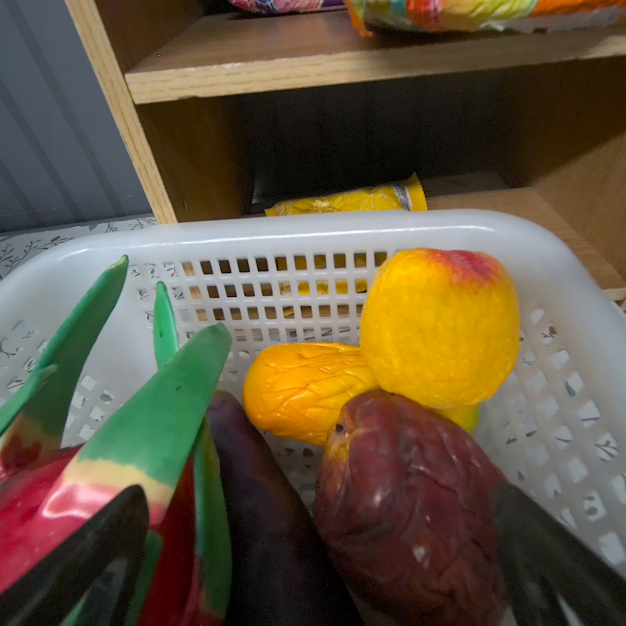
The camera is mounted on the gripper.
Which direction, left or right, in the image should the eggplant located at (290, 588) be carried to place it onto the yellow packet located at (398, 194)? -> right
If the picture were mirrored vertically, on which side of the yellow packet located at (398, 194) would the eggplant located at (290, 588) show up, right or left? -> left
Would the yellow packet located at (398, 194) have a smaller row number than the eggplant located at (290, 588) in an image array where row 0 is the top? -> yes
